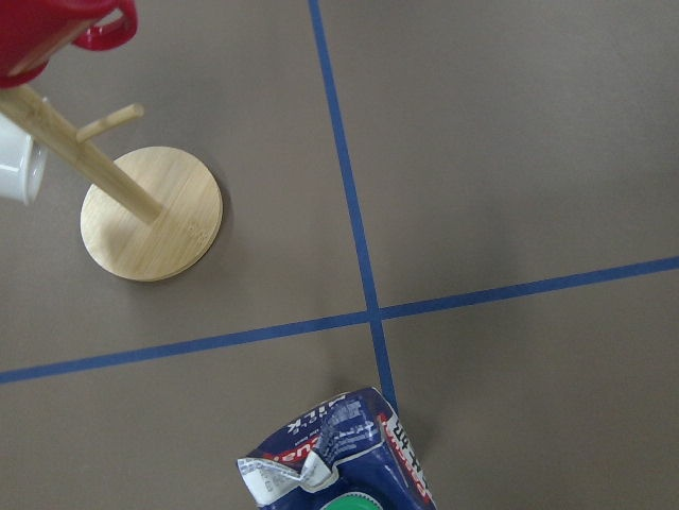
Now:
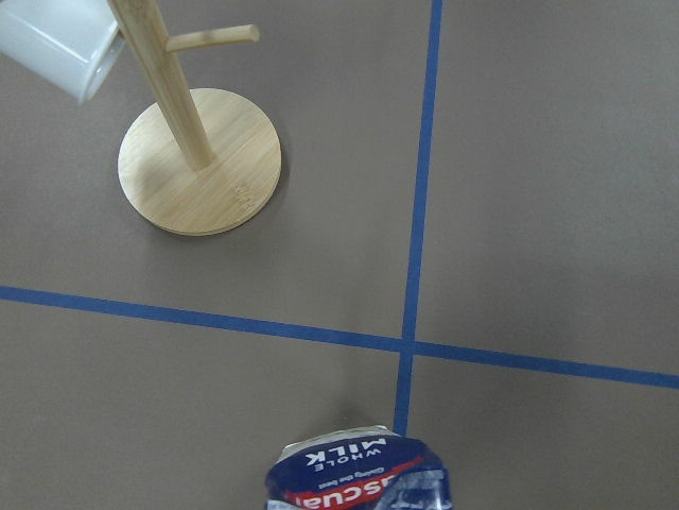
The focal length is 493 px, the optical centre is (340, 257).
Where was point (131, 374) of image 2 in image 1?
[148, 411]
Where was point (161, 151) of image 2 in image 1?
[115, 216]
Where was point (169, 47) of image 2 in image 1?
[79, 139]
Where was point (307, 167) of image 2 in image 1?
[244, 188]
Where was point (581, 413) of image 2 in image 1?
[539, 325]
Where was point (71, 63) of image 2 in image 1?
[7, 176]
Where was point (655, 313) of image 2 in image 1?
[582, 218]
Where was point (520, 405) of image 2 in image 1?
[484, 334]
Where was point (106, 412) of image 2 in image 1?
[138, 449]
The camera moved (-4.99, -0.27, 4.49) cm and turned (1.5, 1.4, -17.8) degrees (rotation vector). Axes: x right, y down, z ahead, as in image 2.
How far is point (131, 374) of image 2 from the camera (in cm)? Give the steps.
Match in image 1: (148, 411)
Lens distortion: small
Corrected for the turn = (148, 411) rotated by (-1.5, -1.4, 17.8) degrees = (92, 357)
Parallax in x = 92 − 131 = -39 px
Pixels from centre = 92 − 340 = -248 px
Depth = (focal length × move right − pixels from centre × move ahead) ÷ parallax = (493 × (-4.99) − (-248) × 4.49) ÷ (-39) = (-2460.07 − (-1113.52)) ÷ (-39) = -1346.55 ÷ (-39) = 34.5 cm
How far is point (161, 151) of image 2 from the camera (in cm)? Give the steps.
Match in image 1: (115, 216)
Lens distortion: small
Corrected for the turn = (115, 216) rotated by (-1.5, -1.4, 17.8) degrees = (123, 159)
Parallax in x = 123 − 161 = -38 px
Pixels from centre = 123 − 340 = -217 px
Depth = (focal length × move right − pixels from centre × move ahead) ÷ parallax = (493 × (-4.99) − (-217) × 4.49) ÷ (-38) = (-2460.07 − (-974.33)) ÷ (-38) = -1485.74 ÷ (-38) = 39.1 cm
